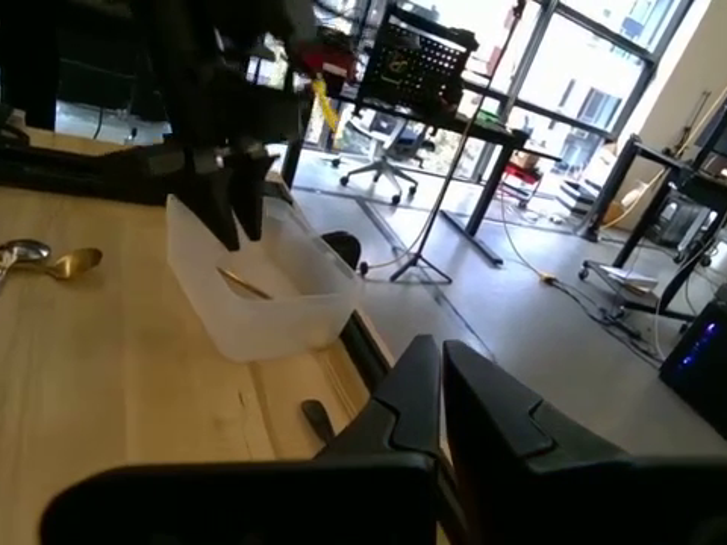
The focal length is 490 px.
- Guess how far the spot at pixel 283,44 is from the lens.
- 14.4 inches.
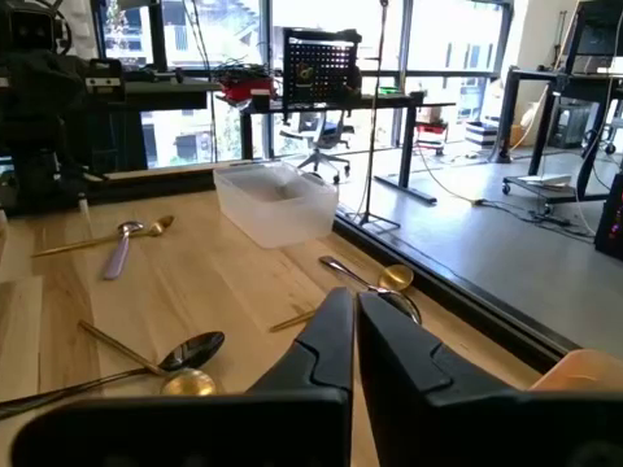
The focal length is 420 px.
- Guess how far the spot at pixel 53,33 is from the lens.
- 19.8 inches.
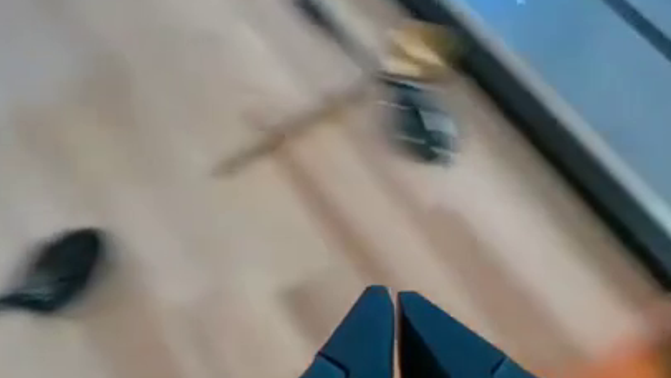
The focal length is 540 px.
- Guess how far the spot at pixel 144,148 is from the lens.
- 12.7 inches.
